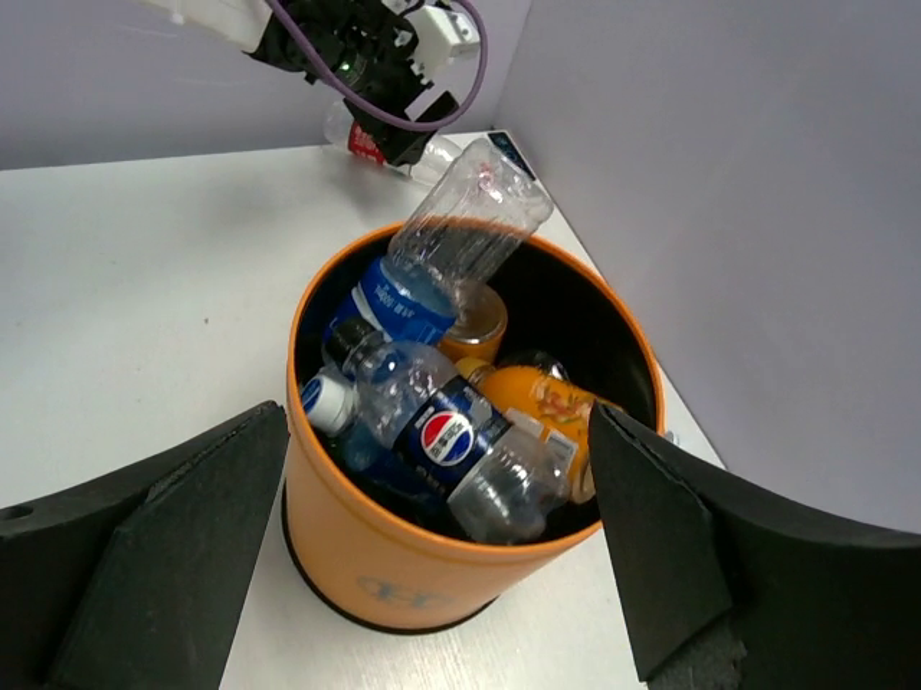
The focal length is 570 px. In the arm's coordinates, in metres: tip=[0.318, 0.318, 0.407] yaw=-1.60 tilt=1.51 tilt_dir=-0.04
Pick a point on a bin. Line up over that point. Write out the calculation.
Bin: pixel (395, 575)
Where the gripper would land: (329, 642)
Gap right in the image: about 0.022 m
Gap up in the image: about 0.011 m
Image right, in the arm's axes = (cos(yaw), sin(yaw)) = (cos(-1.60), sin(-1.60)) = (-0.029, -1.000)
Image up, in the arm's axes = (-sin(yaw), cos(yaw)) = (1.000, -0.029)
Move = gap right * image right + gap up * image up = 0.022 * (-0.029, -1.000) + 0.011 * (1.000, -0.029) = (0.010, -0.022) m
Goal = tip + move = (0.318, 0.318) + (0.010, -0.022) = (0.328, 0.296) m
Length of the move = sqrt(0.010^2 + (-0.022)^2) = 0.024 m
Lined up before the move (within 0.02 m)? 0.024 >= 0.02, so no
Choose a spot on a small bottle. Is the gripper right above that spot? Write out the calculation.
Small bottle: pixel (497, 480)
Where the gripper would land: (329, 642)
Gap right in the image: about 0.057 m
Gap up in the image: about 0.038 m
Image right, in the arm's axes = (cos(yaw), sin(yaw)) = (cos(-1.60), sin(-1.60)) = (-0.029, -1.000)
Image up, in the arm's axes = (-sin(yaw), cos(yaw)) = (1.000, -0.029)
Move = gap right * image right + gap up * image up = 0.057 * (-0.029, -1.000) + 0.038 * (1.000, -0.029) = (0.036, -0.058) m
Goal = tip + move = (0.318, 0.318) + (0.036, -0.058) = (0.354, 0.260) m
Length of the move = sqrt(0.036^2 + (-0.058)^2) = 0.068 m
Lined up (within 0.02 m)? 0.068 >= 0.02, so no
